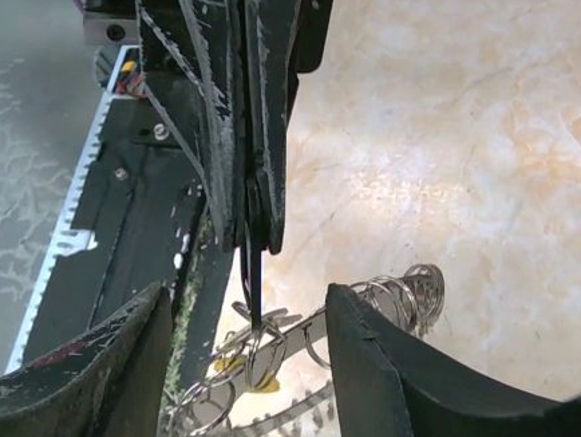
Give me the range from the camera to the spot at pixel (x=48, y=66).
21 inches
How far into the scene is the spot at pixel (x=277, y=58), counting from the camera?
5 inches
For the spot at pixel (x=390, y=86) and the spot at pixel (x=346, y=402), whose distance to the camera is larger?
The spot at pixel (x=390, y=86)
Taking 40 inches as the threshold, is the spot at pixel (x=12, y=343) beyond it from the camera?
No
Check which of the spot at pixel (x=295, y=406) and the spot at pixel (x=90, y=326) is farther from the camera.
The spot at pixel (x=90, y=326)
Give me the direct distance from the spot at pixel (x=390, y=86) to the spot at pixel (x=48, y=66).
14 inches
